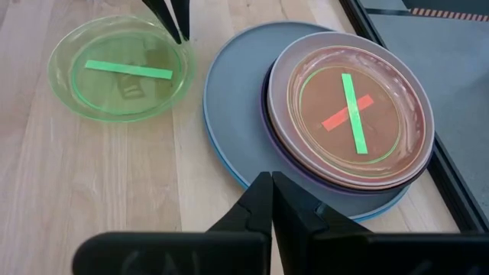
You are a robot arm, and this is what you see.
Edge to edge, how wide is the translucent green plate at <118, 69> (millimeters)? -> 161 mm.
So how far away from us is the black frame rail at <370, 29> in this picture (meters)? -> 0.391 m.
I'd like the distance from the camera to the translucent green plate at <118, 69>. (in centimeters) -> 29.0 cm.
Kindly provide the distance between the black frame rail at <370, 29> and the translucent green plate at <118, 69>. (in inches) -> 14.8 in.
